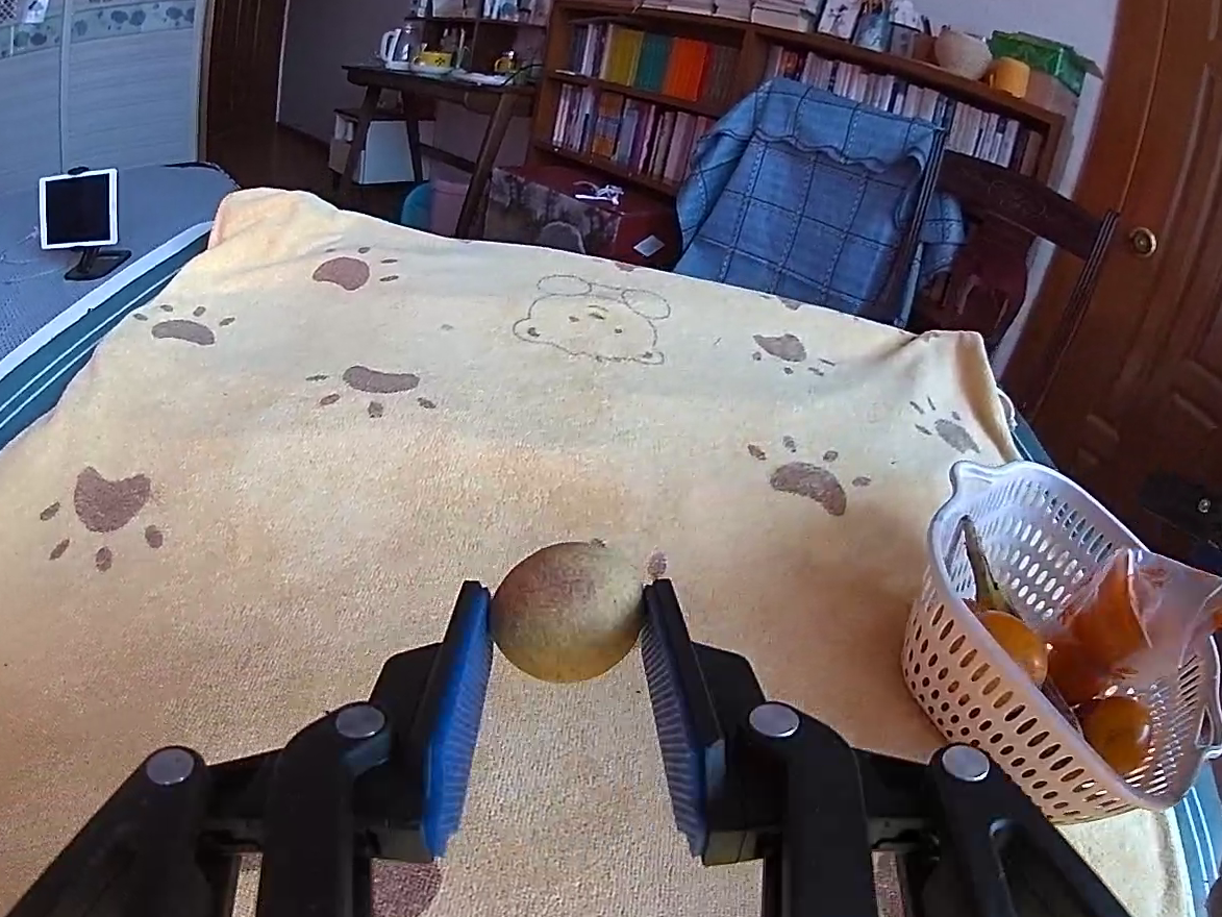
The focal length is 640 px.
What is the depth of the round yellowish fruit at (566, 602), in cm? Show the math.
Real span ≈ 2.7 cm
Endpoints: (566, 542), (566, 684)
Apparent span = 684 − 542 = 142 px
Distance = focal length × real span / apparent span = 640 × 2.7 / 142 = 12.2 cm
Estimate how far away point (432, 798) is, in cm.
6.8
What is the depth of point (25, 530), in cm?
21.0
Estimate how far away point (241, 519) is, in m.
0.251
